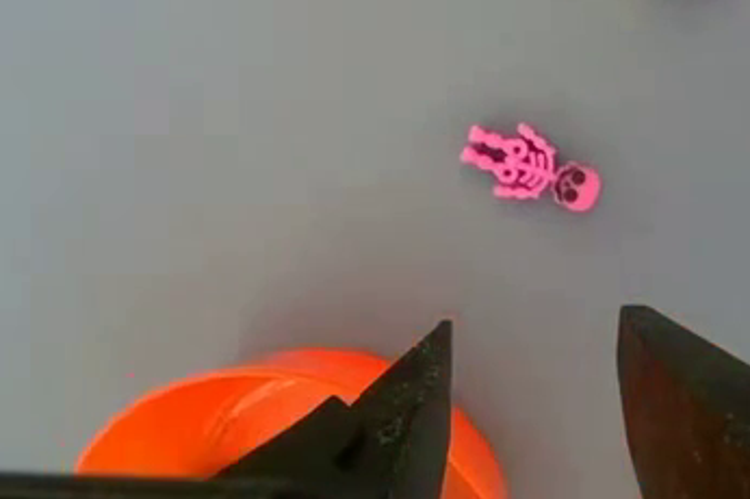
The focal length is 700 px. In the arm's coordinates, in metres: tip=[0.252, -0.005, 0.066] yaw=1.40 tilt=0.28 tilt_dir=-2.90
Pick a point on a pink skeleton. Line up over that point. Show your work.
Pink skeleton: pixel (516, 159)
Spot straight below the gripper: (525, 265)
Gap right in the image ≈ -0.002 m
Gap up in the image ≈ 0.028 m
Image right, in the arm's axes = (cos(yaw), sin(yaw)) = (cos(1.40), sin(1.40)) = (0.170, 0.985)
Image up, in the arm's axes = (-sin(yaw), cos(yaw)) = (-0.985, 0.170)
Move = gap right × image right + gap up × image up = -0.002 × (0.170, 0.985) + 0.028 × (-0.985, 0.170) = (-0.028, 0.003) m
New position = tip + move = (0.252, -0.005) + (-0.028, 0.003) = (0.224, -0.002) m
Distance to move = √((-0.028)² + 0.003²) = 0.028 m
Lined up already (within 0.02 m)? 0.028 ≥ 0.02, so no
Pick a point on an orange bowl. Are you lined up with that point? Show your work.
Orange bowl: pixel (198, 421)
Spot straight below the gripper: (525, 265)
Gap right in the image ≈ -0.086 m
Gap up in the image ≈ -0.041 m
Image right, in the arm's axes = (cos(yaw), sin(yaw)) = (cos(1.40), sin(1.40)) = (0.170, 0.985)
Image up, in the arm's axes = (-sin(yaw), cos(yaw)) = (-0.985, 0.170)
Move = gap right × image right + gap up × image up = -0.086 × (0.170, 0.985) + (-0.041) × (-0.985, 0.170) = (0.026, -0.092) m
New position = tip + move = (0.252, -0.005) + (0.026, -0.092) = (0.278, -0.097) m
Distance to move = √(0.026² + (-0.092)²) = 0.096 m
Lined up (within 0.02 m)? 0.096 ≥ 0.02, so no
